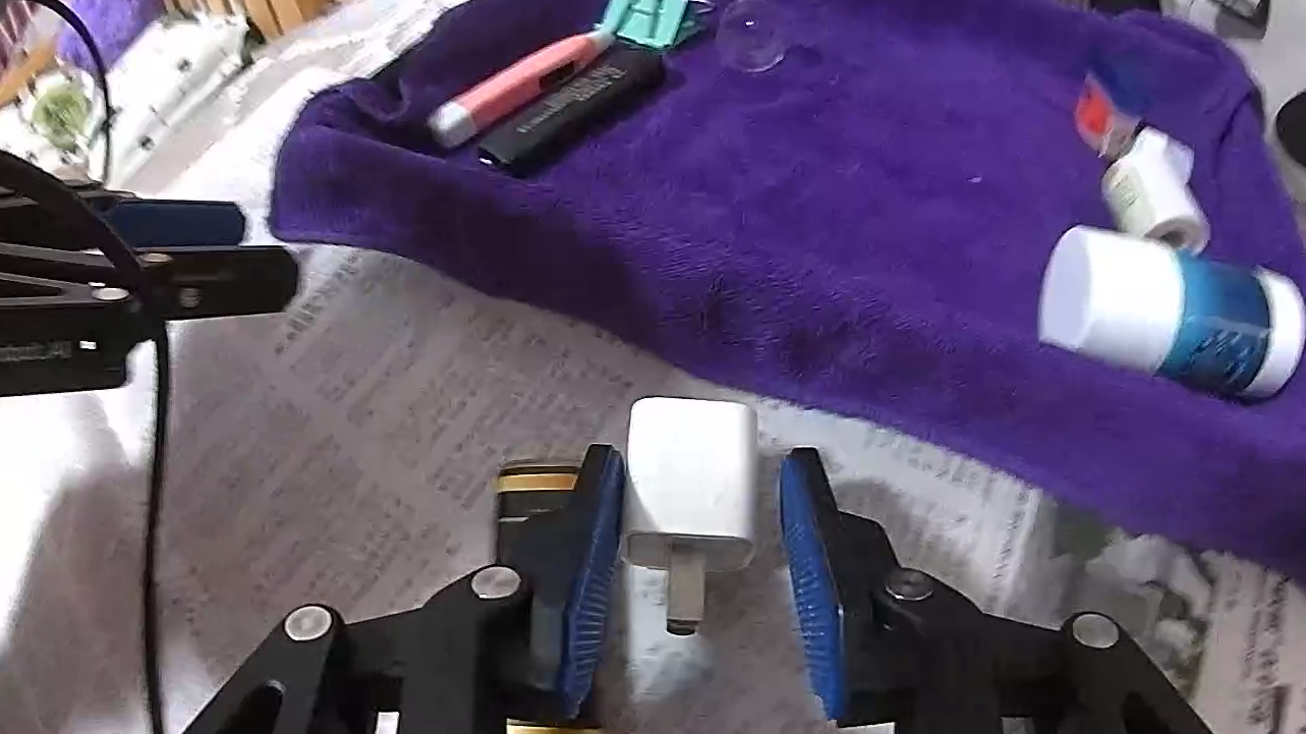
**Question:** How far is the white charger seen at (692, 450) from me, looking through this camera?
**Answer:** Roughly 0.108 m.

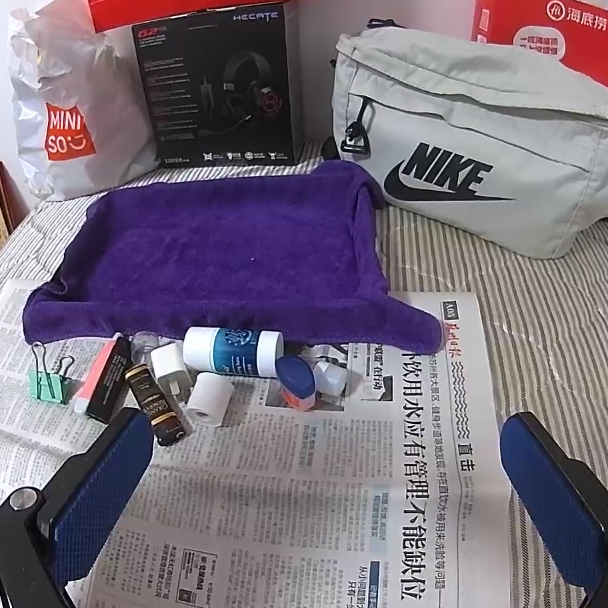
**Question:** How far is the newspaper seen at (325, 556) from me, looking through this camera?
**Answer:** Roughly 0.220 m.

